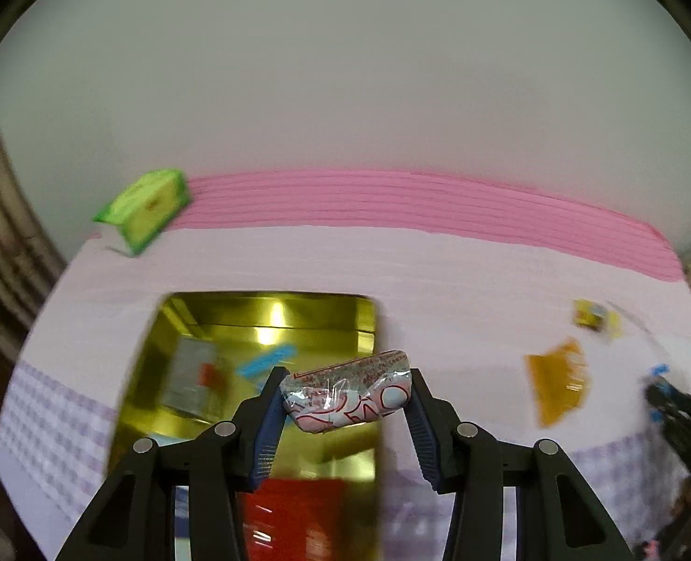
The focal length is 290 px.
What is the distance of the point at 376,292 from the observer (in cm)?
26.4

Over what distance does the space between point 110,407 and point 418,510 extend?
0.888 feet

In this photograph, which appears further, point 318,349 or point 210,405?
point 318,349

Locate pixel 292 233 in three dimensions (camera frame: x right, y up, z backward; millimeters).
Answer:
(-61, 54, -325)

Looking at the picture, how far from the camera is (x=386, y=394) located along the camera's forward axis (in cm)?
9.9

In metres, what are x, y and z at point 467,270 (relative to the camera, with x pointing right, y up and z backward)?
(0.127, 0.012, -0.281)

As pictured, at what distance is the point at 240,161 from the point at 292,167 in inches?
3.54

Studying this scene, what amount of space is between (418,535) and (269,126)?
1.625 ft

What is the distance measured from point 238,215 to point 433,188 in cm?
27.2

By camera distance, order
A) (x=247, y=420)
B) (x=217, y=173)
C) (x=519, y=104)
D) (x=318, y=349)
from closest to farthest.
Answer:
(x=247, y=420) → (x=318, y=349) → (x=519, y=104) → (x=217, y=173)

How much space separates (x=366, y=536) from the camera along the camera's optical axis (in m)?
0.126

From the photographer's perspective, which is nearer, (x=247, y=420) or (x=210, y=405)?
(x=247, y=420)

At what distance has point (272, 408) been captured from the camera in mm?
88

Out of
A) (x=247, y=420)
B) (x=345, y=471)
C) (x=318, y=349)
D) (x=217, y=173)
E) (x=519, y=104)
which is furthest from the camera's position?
(x=217, y=173)

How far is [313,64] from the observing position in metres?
0.304

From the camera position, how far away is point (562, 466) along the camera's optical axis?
0.049 meters

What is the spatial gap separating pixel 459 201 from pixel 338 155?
0.190 metres

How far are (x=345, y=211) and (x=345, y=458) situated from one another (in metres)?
0.275

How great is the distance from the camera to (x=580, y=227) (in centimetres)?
33.9

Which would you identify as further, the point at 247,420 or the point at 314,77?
the point at 314,77

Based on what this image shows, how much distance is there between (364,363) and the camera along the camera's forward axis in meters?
0.108

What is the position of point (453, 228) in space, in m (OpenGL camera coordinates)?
(0.131, 0.064, -0.326)

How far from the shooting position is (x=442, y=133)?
0.361 meters
